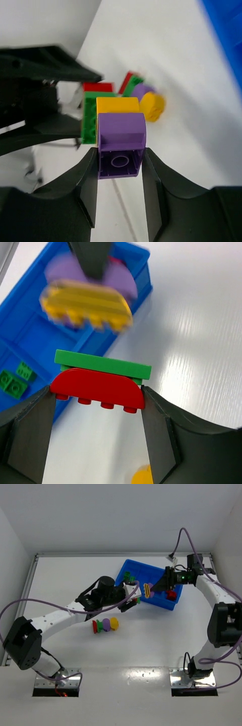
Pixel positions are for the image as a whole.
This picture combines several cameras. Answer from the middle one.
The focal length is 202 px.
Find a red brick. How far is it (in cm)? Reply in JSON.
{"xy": [95, 388], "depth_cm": 13.0}
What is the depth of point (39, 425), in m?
0.112
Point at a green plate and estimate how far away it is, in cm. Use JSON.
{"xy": [103, 363], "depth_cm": 12.9}
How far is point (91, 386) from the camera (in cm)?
13.0
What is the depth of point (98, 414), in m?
0.343
